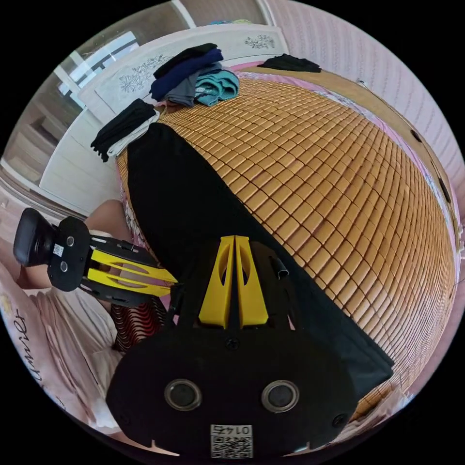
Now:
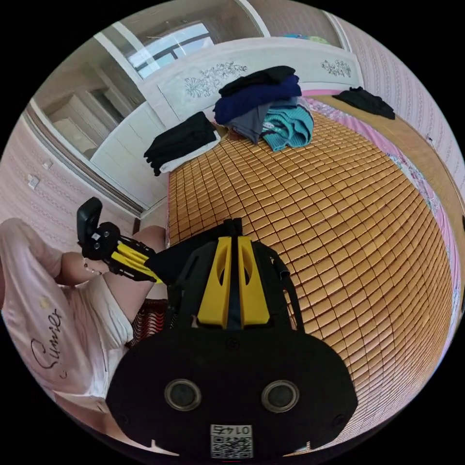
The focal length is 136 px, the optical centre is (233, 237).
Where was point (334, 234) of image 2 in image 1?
[277, 135]
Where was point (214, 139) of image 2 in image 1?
[154, 114]
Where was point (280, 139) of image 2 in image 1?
[212, 97]
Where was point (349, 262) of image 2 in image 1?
[299, 148]
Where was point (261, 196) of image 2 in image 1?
[205, 132]
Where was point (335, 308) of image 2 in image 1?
[307, 181]
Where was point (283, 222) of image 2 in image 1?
[229, 139]
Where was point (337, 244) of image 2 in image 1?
[282, 139]
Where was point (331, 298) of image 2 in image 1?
[298, 174]
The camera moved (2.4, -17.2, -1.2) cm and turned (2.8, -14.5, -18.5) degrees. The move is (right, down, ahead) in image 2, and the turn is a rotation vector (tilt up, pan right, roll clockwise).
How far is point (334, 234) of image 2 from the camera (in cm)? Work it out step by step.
Same point in image 1: (277, 135)
Lens distortion: too large to triangulate
Depth by eye ~ 24.4 cm
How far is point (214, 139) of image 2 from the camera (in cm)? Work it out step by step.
Same point in image 1: (154, 114)
Lens distortion: too large to triangulate
Depth by eye ~ 45.7 cm
